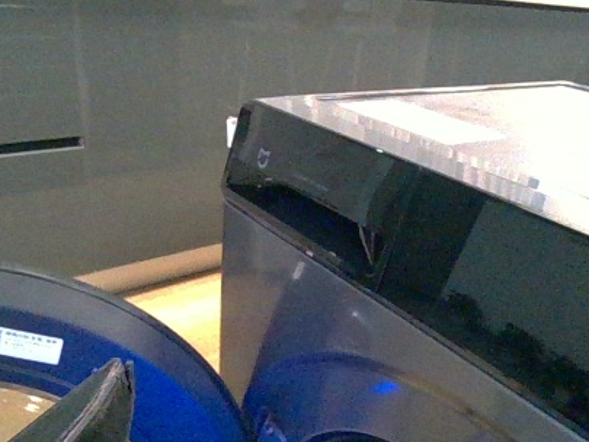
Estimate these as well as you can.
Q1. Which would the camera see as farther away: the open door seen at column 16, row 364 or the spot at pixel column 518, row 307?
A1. The open door seen at column 16, row 364.

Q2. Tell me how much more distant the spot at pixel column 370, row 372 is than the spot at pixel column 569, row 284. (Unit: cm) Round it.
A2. 13 centimeters.

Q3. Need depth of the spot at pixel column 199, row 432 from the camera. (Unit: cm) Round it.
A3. 53 centimeters.

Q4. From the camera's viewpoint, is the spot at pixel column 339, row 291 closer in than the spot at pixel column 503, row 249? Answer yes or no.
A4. No.

